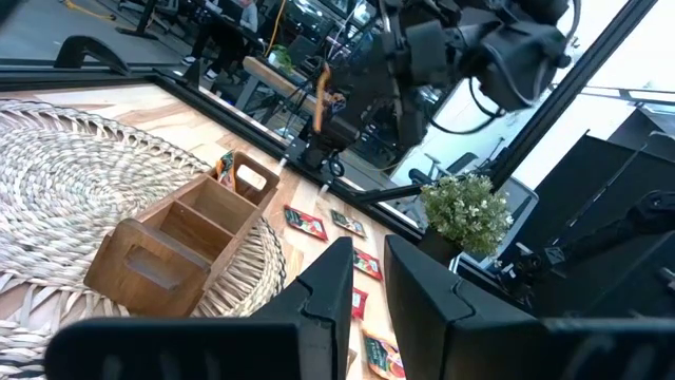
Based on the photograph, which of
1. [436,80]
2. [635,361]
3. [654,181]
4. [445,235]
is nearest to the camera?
[635,361]

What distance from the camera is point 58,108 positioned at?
0.415 meters

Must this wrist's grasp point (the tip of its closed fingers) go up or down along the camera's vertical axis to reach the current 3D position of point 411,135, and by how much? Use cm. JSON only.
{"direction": "up", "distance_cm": 8.5}

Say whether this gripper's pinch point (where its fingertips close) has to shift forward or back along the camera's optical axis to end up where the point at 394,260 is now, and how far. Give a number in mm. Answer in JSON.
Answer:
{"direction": "back", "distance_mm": 21}

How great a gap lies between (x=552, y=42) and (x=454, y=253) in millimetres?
469

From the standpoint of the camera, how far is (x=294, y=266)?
44.1 centimetres

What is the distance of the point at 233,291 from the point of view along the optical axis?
33.4 cm

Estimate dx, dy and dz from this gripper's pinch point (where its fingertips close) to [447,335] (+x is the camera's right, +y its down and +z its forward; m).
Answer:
(0.009, 0.005, -0.051)

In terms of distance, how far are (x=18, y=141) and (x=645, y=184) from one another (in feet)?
10.141

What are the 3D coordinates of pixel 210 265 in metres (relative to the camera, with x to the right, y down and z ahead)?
(-0.092, 0.051, 0.243)

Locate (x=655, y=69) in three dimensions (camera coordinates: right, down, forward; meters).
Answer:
(3.115, -1.225, 3.341)

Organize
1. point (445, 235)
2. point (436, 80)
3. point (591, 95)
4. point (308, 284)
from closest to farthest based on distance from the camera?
point (308, 284), point (436, 80), point (445, 235), point (591, 95)

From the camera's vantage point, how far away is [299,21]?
159.56 inches

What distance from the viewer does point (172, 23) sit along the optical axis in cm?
434.9

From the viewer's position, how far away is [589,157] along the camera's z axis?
2.709m

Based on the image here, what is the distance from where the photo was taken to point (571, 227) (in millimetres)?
2546

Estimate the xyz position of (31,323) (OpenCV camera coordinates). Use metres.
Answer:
(-0.192, 0.081, 0.211)

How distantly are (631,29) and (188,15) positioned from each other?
15.825 ft

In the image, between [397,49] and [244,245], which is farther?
[244,245]

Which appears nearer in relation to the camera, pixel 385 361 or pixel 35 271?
pixel 35 271

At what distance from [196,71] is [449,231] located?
66.8 centimetres

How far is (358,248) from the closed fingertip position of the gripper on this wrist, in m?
0.501

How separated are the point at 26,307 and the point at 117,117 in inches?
13.71

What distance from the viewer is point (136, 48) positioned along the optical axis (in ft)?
12.661

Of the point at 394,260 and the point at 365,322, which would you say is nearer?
the point at 394,260

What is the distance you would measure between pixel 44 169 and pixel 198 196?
0.138 m

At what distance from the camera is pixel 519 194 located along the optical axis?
2429 millimetres
